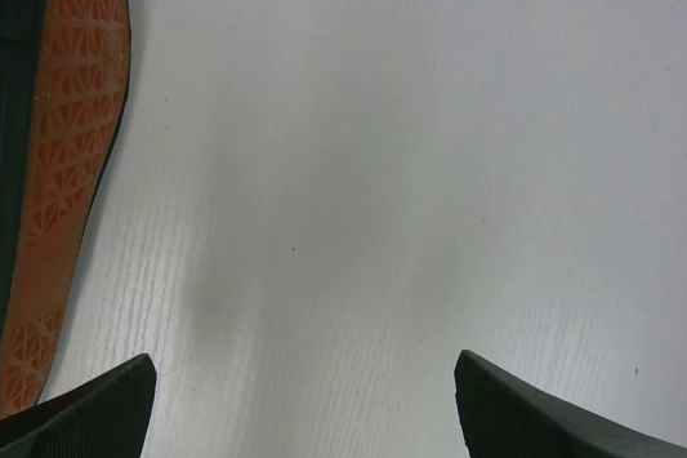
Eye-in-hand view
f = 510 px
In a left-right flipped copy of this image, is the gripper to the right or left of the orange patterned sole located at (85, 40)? left
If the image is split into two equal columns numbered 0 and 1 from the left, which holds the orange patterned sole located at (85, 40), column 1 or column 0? column 0
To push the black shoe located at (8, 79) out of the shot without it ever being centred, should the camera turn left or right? right
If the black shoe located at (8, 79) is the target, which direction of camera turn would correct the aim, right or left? left
